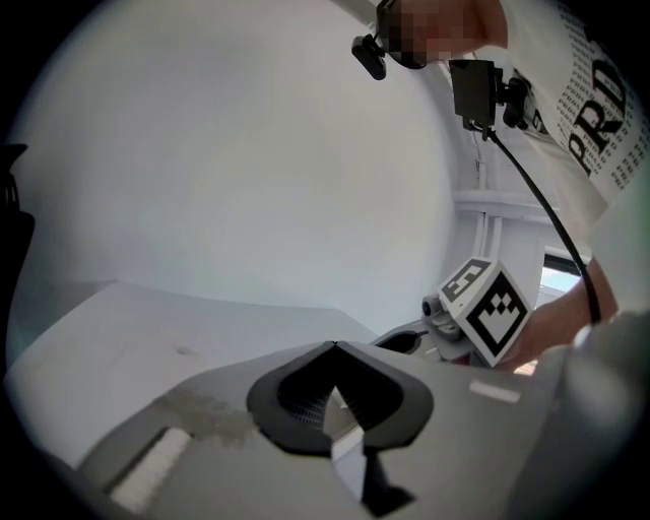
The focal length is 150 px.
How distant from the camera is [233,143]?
1.131ft

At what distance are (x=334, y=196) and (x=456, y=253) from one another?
1.913m

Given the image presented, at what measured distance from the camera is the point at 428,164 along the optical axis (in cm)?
93.3

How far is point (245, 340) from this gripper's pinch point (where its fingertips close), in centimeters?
29.6

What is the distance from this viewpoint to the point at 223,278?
0.417m

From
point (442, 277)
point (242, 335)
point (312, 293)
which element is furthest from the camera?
point (442, 277)

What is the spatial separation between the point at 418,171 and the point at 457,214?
1.138m

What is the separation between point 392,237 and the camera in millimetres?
821

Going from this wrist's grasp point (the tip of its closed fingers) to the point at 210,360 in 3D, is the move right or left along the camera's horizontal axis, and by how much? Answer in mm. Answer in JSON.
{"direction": "left", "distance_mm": 212}

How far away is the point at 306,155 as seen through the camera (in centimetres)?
47.5

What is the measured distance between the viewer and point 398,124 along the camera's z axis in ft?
2.274

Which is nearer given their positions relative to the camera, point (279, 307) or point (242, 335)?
point (242, 335)

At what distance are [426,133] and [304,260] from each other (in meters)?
1.348

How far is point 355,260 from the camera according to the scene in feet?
2.292

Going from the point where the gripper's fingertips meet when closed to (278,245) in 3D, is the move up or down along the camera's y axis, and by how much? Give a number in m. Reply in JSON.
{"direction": "up", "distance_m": 0.104}

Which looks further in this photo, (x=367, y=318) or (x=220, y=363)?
(x=367, y=318)

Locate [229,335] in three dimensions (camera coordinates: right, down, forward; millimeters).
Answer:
(-221, 169, 288)

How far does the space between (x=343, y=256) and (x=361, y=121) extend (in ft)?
2.101

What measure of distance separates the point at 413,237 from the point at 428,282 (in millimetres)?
587

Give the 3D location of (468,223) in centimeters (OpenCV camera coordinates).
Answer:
(176.8, -45.8, 150.0)

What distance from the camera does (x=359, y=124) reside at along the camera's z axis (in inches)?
21.83

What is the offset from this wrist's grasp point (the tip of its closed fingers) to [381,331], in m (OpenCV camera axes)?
(0.364, 0.445, 0.872)

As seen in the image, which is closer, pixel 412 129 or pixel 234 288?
pixel 234 288

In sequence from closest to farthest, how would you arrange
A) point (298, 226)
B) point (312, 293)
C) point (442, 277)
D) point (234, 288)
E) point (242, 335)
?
1. point (242, 335)
2. point (234, 288)
3. point (298, 226)
4. point (312, 293)
5. point (442, 277)

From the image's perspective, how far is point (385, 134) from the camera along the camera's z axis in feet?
2.130

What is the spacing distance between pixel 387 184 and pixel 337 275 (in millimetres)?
536

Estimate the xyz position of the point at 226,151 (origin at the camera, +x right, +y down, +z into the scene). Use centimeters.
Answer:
(-29.3, -31.6, 34.2)
